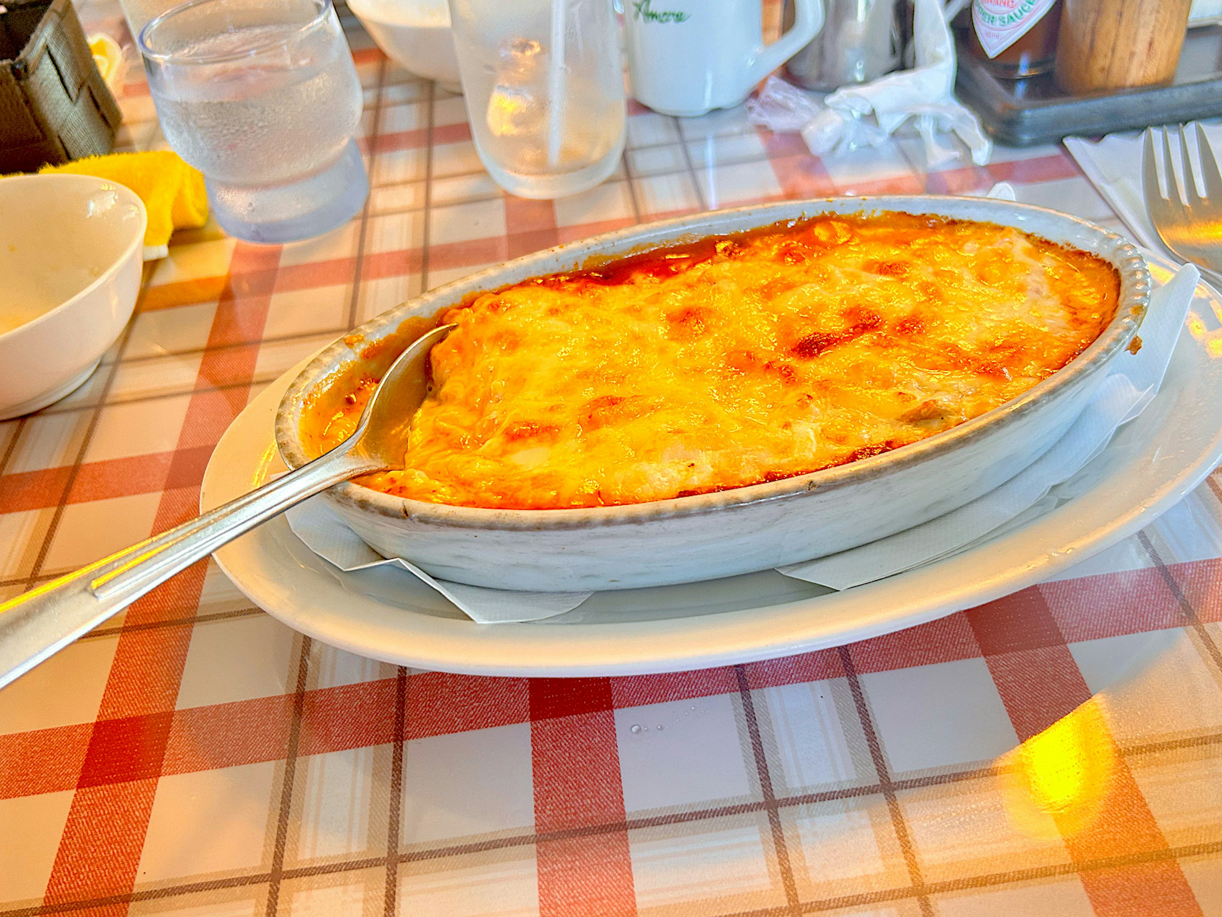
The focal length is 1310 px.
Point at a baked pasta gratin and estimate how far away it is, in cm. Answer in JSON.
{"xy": [737, 359], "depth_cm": 33.3}
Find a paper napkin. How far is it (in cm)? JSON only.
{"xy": [865, 558], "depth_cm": 30.0}
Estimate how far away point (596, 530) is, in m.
0.28
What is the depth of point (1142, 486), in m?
0.30
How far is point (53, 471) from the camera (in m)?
0.41
